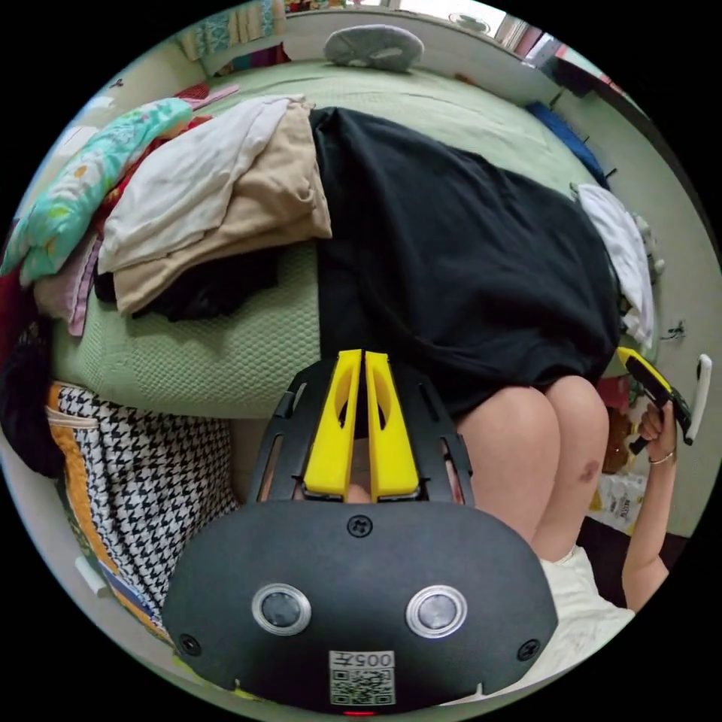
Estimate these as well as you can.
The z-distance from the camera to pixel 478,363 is nineteen centimetres.
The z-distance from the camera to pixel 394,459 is seven centimetres.
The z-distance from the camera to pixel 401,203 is twenty centimetres.
